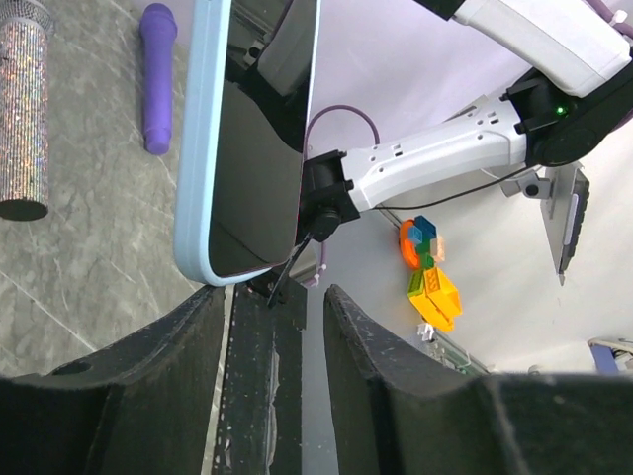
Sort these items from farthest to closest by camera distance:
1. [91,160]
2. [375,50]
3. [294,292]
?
[375,50], [294,292], [91,160]

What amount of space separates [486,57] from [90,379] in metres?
0.787

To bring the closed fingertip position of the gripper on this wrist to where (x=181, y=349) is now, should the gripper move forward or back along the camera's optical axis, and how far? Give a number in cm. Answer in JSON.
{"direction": "back", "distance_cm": 6.3}

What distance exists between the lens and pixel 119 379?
0.064 metres

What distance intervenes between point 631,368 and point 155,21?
8.012ft

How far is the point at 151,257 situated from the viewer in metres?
0.428

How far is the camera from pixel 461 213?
1262 mm

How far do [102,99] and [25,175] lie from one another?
7.17 inches

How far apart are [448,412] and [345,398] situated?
4.5 cm

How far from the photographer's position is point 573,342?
83.49 inches

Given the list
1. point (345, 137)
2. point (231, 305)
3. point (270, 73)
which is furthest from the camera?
point (345, 137)

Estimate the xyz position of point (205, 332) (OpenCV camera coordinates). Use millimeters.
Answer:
(-29, 24, 107)

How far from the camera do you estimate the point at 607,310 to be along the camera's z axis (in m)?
1.840

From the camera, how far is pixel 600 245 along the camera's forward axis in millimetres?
1450

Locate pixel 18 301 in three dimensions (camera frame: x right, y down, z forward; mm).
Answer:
(-228, 49, 310)

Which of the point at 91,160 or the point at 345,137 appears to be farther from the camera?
the point at 345,137

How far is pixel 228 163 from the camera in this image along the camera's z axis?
0.127m

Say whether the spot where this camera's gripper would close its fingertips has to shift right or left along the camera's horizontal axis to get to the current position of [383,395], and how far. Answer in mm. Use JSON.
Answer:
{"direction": "right", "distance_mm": 23}

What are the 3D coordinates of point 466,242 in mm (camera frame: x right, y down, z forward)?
(473, 18, 1384)

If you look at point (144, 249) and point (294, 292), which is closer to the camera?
point (144, 249)

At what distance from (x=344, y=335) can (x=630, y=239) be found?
5.470 ft

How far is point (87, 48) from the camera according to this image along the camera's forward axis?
1.570 ft

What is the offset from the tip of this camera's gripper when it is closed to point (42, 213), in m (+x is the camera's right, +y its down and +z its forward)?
(-0.208, -0.038, 0.183)

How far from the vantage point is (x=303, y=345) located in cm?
55.7

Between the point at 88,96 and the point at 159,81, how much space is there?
0.301 ft

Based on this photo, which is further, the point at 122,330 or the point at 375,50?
the point at 375,50

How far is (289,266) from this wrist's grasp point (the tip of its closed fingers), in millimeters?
433
